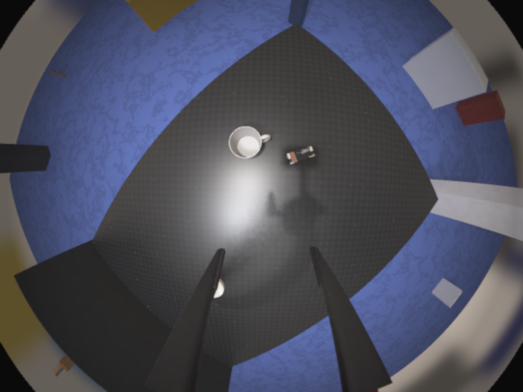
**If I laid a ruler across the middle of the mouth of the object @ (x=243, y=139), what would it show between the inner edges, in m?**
about 0.080 m

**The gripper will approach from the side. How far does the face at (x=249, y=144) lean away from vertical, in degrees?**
about 90 degrees

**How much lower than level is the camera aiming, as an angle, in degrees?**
about 83 degrees

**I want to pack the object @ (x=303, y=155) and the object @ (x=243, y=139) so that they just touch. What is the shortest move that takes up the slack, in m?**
about 0.064 m

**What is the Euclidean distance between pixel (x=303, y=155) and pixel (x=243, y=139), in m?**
about 0.186 m

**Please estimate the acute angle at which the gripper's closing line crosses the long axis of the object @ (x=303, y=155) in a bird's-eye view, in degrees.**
about 19 degrees

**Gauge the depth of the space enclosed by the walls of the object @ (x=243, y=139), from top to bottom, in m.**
about 0.088 m

